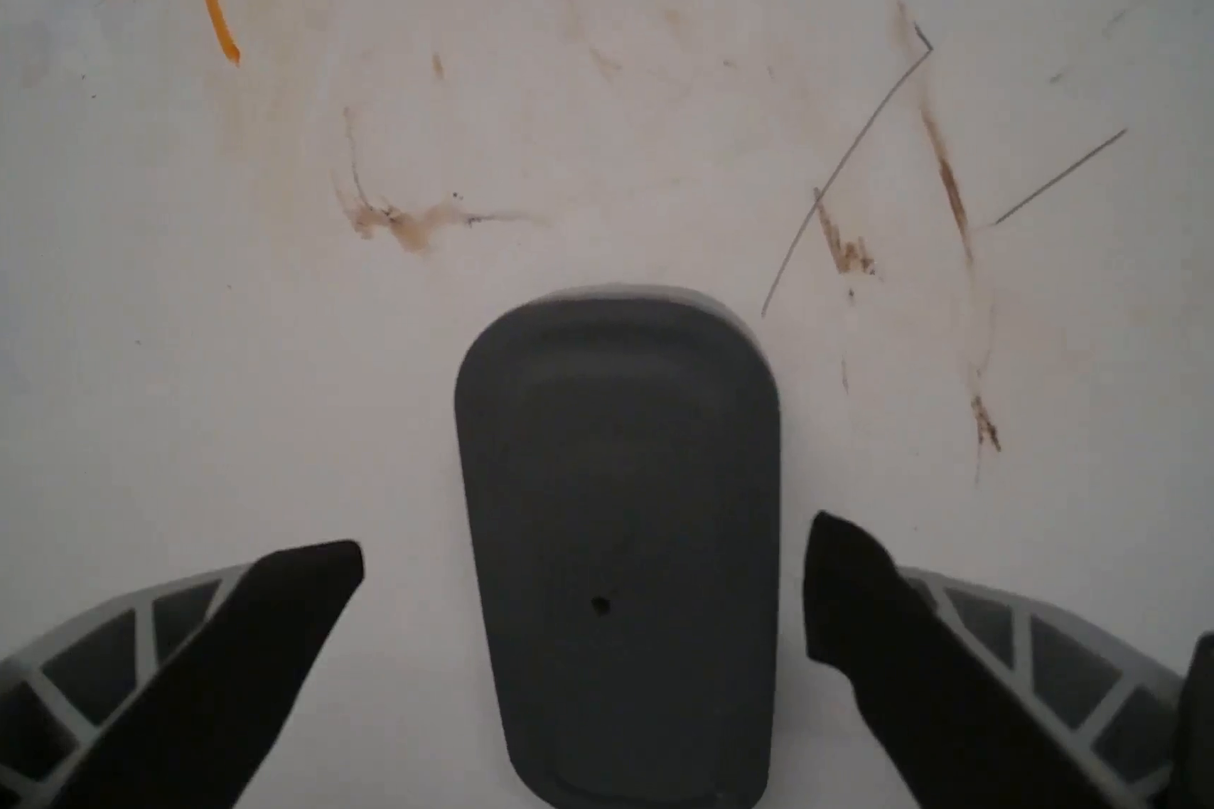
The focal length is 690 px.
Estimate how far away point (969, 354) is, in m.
0.126
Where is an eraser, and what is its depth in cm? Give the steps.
Location: (620, 564)
Edge pixels: (474, 561), (779, 561)
Apparent size = 779 - 474 = 305 px
Physical size ~ 5.9 cm
Distance = focal length * physical size / apparent size = 690 * 5.9 / 305 = 13.3 cm
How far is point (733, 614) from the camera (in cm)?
12.9
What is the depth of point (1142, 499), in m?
0.126
